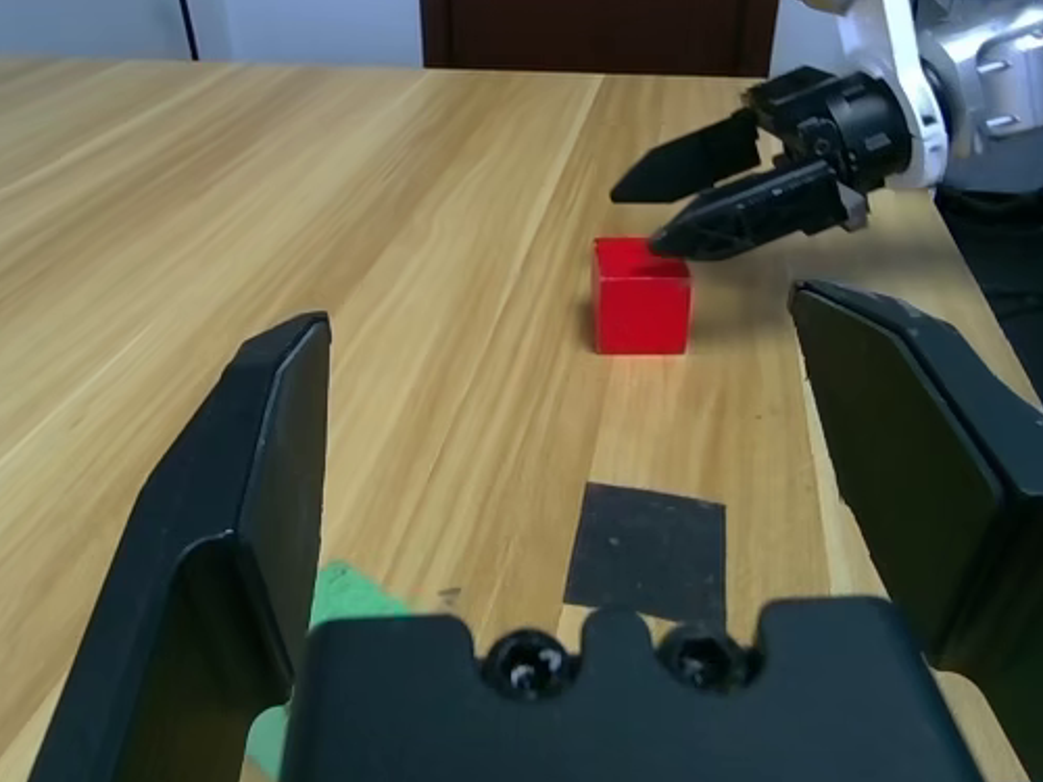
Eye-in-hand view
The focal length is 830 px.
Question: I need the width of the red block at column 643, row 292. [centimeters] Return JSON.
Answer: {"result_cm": 4.1}

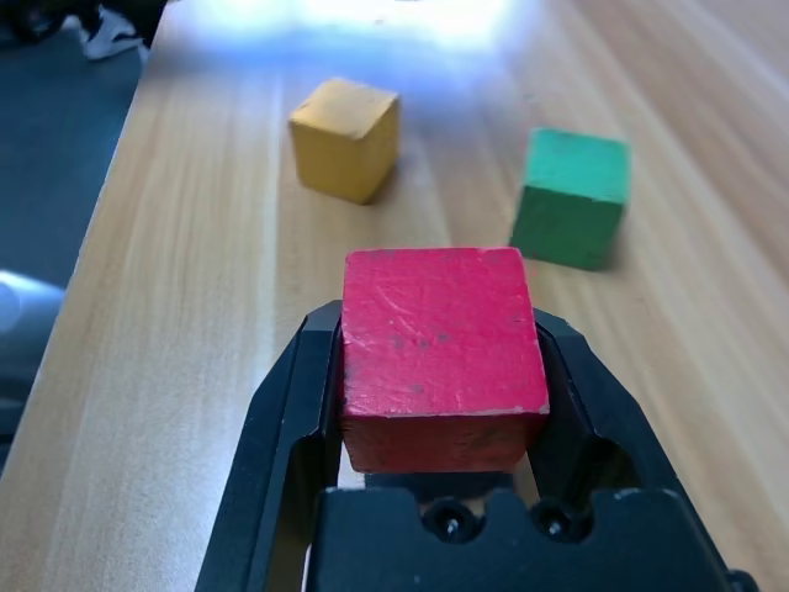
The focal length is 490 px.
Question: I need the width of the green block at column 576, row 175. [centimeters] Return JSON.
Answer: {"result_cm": 3.7}

